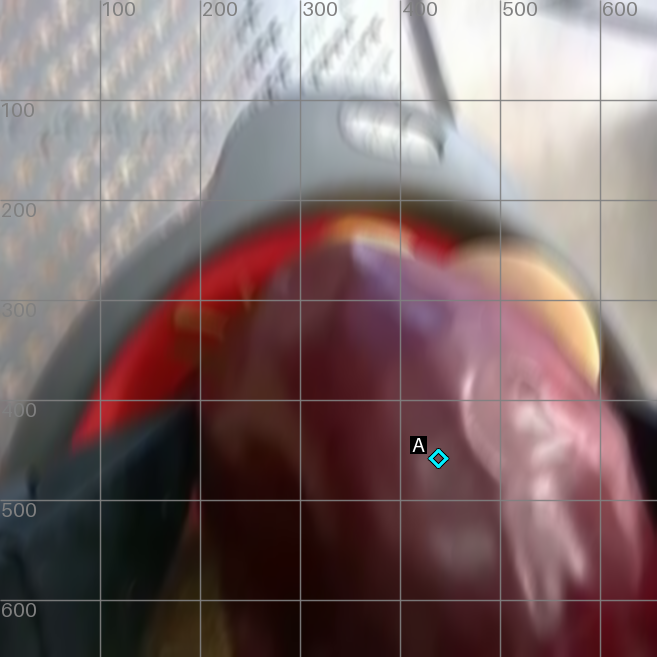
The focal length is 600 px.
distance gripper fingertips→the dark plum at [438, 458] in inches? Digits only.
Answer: 1.4
